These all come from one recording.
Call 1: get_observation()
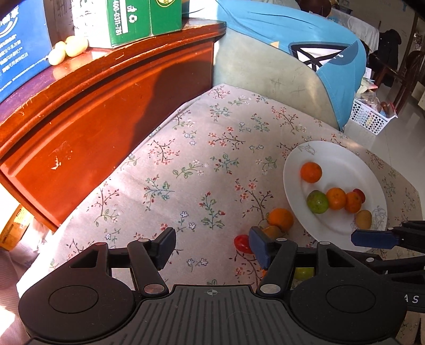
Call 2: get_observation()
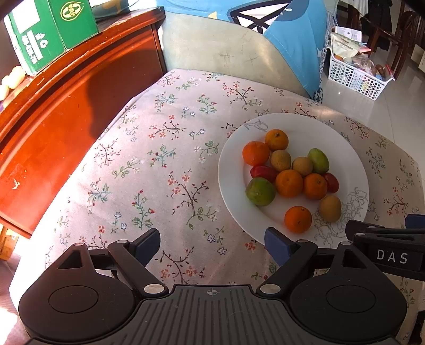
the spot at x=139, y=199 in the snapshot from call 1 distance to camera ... 25 cm
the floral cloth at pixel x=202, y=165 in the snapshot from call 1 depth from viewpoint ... 29 cm
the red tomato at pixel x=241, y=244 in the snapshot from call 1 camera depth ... 21 cm
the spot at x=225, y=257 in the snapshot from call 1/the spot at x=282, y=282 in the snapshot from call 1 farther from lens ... The spot at x=225, y=257 in the snapshot from call 1
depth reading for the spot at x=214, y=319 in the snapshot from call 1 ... 4 cm
